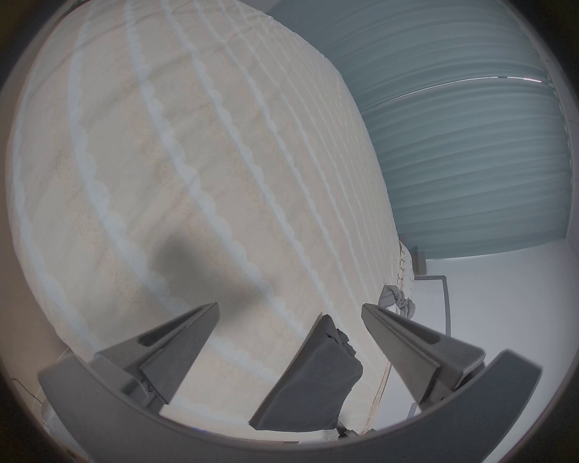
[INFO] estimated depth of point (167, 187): 10.9 cm
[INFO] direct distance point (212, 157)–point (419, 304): 170.7 cm
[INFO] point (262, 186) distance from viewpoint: 18.7 cm
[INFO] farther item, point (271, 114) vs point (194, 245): Point (271, 114)
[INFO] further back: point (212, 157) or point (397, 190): Point (397, 190)
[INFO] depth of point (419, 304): 106.6 cm
